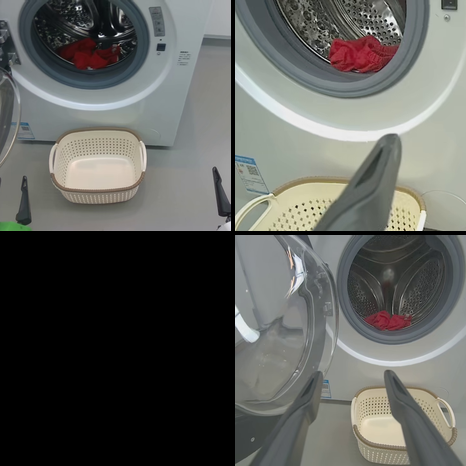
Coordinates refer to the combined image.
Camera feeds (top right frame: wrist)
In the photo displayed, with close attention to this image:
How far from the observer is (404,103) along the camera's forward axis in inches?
19.73

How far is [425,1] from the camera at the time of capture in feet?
1.333

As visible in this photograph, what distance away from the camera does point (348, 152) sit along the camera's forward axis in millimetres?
590

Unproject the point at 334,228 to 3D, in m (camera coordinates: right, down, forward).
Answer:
(-0.003, 0.023, 0.069)

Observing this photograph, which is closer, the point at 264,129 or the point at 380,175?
the point at 380,175

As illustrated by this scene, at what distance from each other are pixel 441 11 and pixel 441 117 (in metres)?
0.151

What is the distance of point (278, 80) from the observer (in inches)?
23.98

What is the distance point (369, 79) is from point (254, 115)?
246 mm

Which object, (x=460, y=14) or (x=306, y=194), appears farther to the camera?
(x=306, y=194)

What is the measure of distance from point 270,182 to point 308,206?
0.134 meters

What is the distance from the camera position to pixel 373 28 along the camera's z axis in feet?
2.680

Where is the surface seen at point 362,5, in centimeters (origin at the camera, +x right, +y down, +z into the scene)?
(2.7, -26.7, 81.1)

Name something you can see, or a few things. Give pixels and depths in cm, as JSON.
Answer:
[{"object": "red clothes", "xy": [360, 54], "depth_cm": 58.6}]

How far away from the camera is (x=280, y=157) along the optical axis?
0.683 metres

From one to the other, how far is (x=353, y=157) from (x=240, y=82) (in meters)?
0.230

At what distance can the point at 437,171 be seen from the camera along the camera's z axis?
518 mm

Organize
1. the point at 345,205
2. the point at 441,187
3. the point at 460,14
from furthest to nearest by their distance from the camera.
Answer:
the point at 441,187 > the point at 460,14 > the point at 345,205

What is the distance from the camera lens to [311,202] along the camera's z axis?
0.640 m
